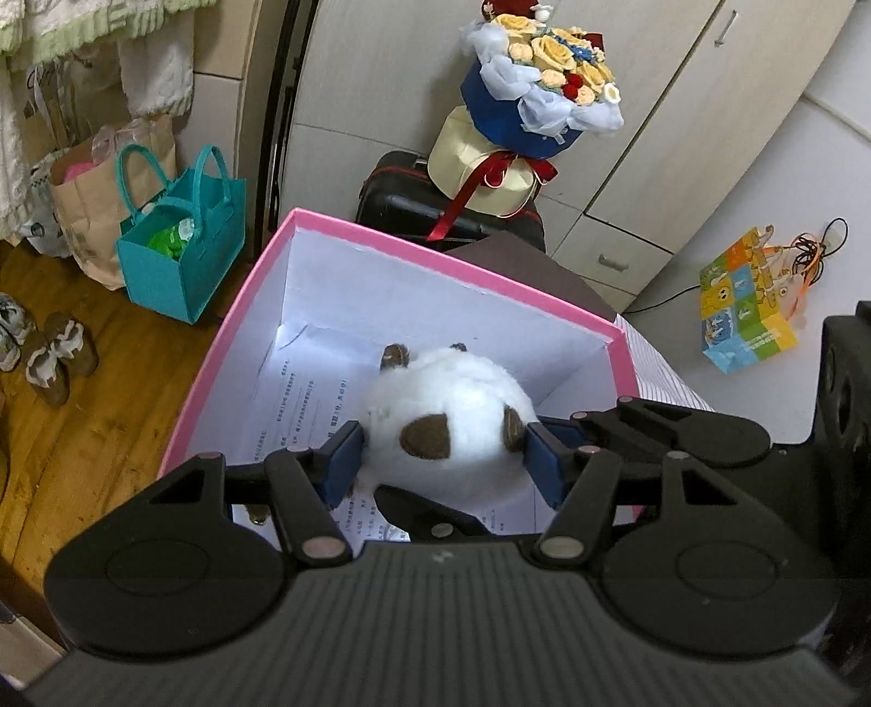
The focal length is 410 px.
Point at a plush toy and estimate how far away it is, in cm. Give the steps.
Pixel: (451, 412)
Edge pixels: (363, 412), (503, 434)
Apparent size = √((503 − 363)² + (434 − 412)²) = 142 px
Actual size ≈ 5.2 cm
Depth = focal length × actual size ÷ apparent size = 410 × 5.2 ÷ 142 = 15.0 cm
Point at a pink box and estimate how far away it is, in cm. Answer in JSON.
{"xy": [228, 348], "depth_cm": 14.6}
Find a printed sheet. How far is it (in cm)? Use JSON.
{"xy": [305, 401], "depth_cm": 24.6}
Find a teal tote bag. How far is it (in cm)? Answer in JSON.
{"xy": [178, 256], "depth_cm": 64.4}
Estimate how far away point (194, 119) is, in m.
0.788
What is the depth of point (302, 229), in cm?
19.6
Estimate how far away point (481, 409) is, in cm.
14.4
